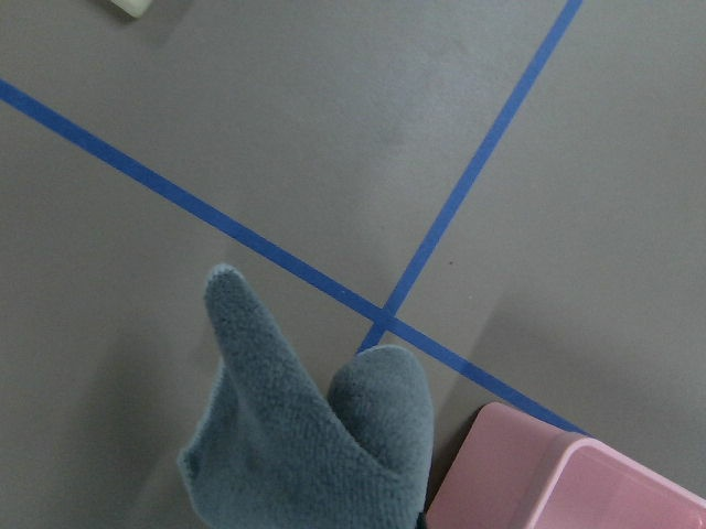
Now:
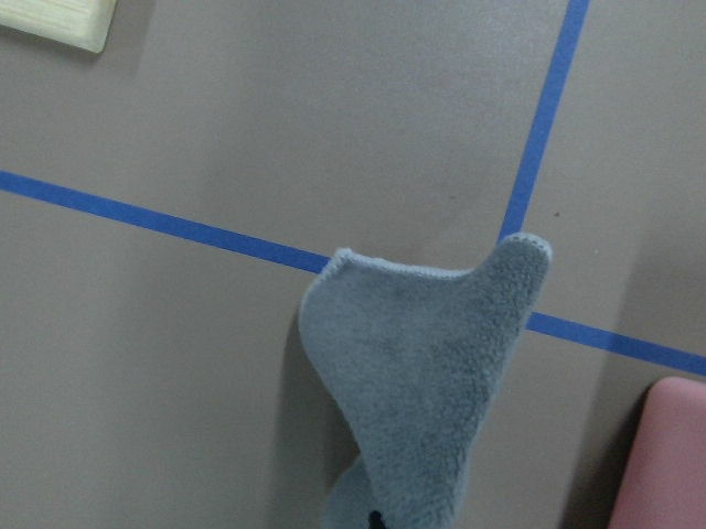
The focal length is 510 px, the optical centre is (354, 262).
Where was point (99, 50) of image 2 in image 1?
[138, 16]
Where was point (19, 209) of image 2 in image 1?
[10, 120]
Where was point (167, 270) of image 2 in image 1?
[134, 215]
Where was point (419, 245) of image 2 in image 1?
[349, 256]
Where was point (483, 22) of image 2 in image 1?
[438, 110]
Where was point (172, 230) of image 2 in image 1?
[150, 183]
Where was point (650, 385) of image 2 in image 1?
[481, 406]
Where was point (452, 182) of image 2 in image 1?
[386, 216]
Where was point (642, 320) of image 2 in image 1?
[488, 356]
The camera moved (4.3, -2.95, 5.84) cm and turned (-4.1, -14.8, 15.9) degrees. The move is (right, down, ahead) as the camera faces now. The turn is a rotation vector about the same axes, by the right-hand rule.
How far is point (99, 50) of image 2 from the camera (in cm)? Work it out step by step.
Match in image 1: (138, 16)
Lens distortion: small
Without the rotation = (138, 16) rotated by (4.1, 14.8, -15.9) degrees = (216, 42)
Disparity in x = 216 - 99 = 117 px
Pixels from centre = 216 - 354 = -138 px
Depth = (focal length * move right - pixels from centre * move ahead) / disparity = (510 * 4.3 - (-138) * 5.84) / 117 = (2193 - (-805.92)) / 117 = 2998.92 / 117 = 25.6 cm
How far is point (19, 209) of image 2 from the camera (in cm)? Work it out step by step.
Match in image 1: (10, 120)
Lens distortion: small
Without the rotation = (10, 120) rotated by (4.1, 14.8, -15.9) degrees = (146, 174)
Disparity in x = 146 - 19 = 127 px
Pixels from centre = 146 - 354 = -208 px
Depth = (focal length * move right - pixels from centre * move ahead) / disparity = (510 * 4.3 - (-208) * 5.84) / 127 = (2193 - (-1214.72)) / 127 = 3407.72 / 127 = 26.8 cm
